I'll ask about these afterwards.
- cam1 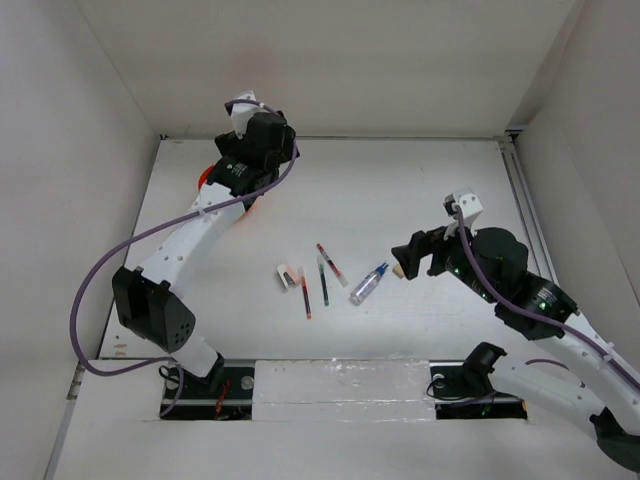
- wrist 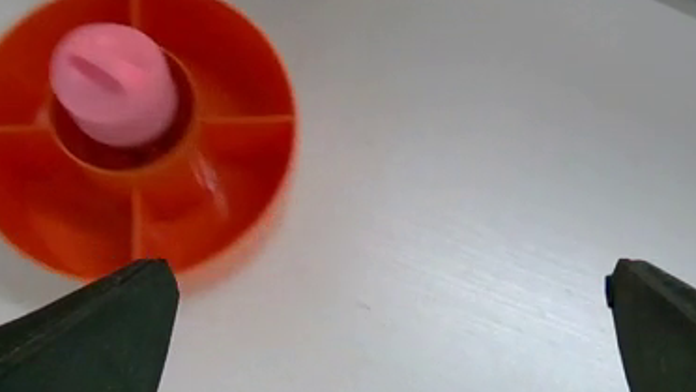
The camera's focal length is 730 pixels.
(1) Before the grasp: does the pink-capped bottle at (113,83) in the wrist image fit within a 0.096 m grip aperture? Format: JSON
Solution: {"answer": true}
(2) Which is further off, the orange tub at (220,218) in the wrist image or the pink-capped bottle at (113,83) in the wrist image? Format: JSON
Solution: {"answer": "orange tub"}
